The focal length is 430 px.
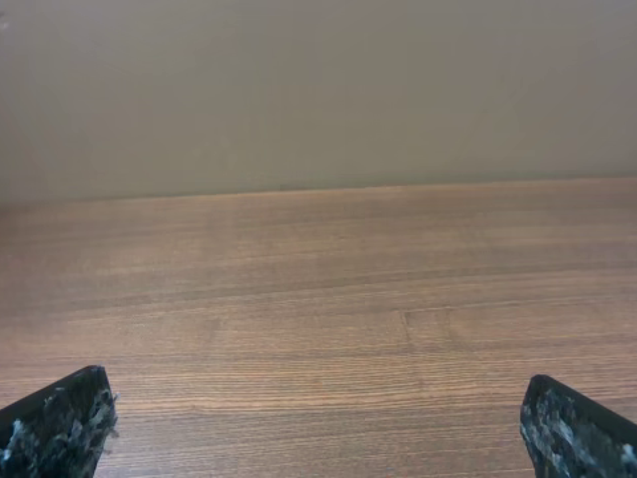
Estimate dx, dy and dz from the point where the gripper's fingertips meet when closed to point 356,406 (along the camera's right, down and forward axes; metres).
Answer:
(0.026, 0.082, 0.202)

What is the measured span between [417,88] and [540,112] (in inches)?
6.98

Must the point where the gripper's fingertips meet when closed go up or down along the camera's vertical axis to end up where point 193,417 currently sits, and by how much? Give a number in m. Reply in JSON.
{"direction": "down", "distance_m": 0.089}

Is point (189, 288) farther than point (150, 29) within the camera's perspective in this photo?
No

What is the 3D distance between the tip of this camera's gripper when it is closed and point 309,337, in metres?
0.268

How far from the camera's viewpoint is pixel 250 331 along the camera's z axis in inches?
14.55

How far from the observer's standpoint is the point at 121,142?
60.4 cm

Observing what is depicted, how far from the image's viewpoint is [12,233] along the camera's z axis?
1.824ft

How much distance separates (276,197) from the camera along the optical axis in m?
0.609

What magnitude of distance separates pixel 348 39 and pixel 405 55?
7.6 centimetres

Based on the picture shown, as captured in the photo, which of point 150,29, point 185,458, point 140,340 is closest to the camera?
point 185,458

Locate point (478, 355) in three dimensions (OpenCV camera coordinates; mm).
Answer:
(124, 90, 332)

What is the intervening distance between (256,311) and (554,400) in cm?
32.7

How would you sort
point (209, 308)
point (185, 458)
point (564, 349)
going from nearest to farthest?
point (185, 458), point (564, 349), point (209, 308)

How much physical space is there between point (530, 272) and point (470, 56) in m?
0.298

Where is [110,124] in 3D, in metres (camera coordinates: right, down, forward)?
(-0.285, -0.157, 0.590)

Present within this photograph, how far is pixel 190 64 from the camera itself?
21.81 inches

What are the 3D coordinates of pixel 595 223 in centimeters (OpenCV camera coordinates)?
(32.7, -1.8, 50.1)

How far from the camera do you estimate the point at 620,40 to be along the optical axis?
1.771ft

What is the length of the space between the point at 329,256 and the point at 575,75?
41.4 cm

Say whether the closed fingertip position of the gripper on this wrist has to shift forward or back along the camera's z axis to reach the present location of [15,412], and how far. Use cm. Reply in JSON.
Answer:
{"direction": "back", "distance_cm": 2.6}

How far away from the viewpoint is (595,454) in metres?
0.071

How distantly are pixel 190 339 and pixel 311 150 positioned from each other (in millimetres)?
338

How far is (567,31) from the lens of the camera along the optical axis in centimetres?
53.5

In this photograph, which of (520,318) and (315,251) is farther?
(315,251)

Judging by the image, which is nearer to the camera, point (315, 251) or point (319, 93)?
point (315, 251)

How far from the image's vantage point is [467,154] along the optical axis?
0.616 m
